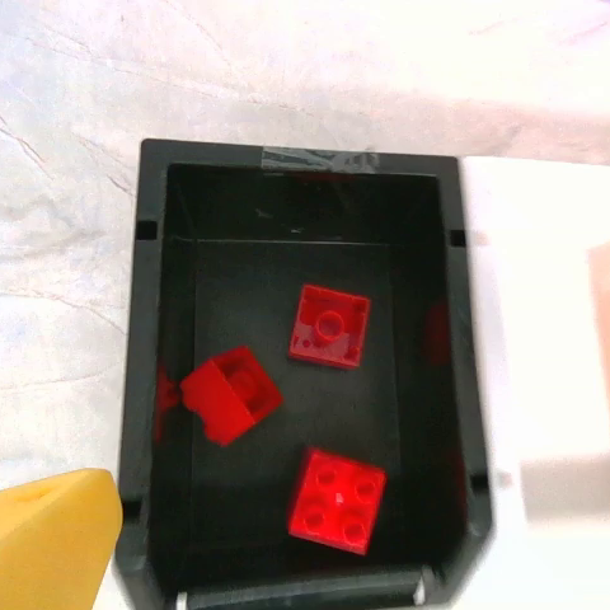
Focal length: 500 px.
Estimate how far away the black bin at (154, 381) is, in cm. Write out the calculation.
Physical size ≈ 12.1 cm
Opposite edges: (126, 373), (480, 392)
Size in the image = √((480 - 126)² + (392 - 373)²) = 355 px
Depth = focal length × physical size / size in the image = 500 × 12.1 / 355 = 17.0 cm
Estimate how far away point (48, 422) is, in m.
0.220
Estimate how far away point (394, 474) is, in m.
0.242
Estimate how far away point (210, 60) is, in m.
0.272
